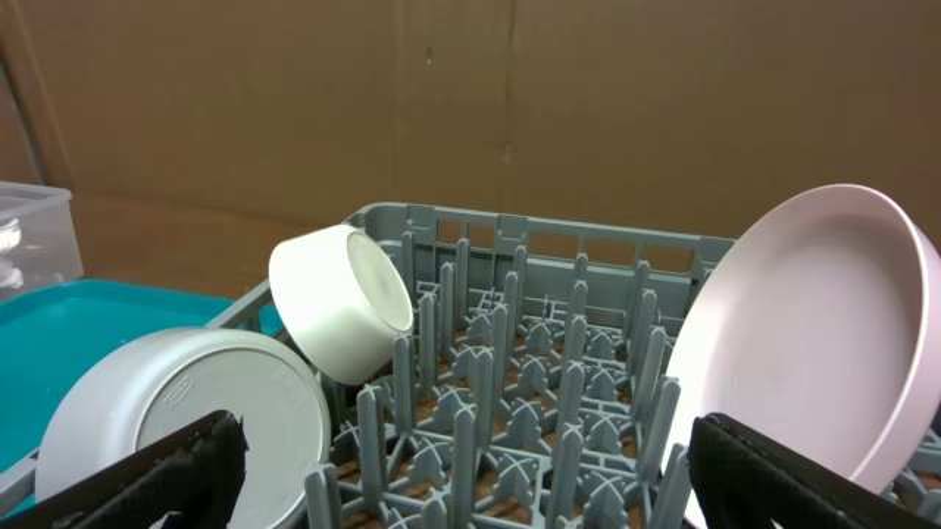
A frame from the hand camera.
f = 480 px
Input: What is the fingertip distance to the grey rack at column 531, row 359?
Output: roughly 29.1cm
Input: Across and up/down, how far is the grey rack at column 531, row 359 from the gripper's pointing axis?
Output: right by 5.0cm, then down by 15.5cm
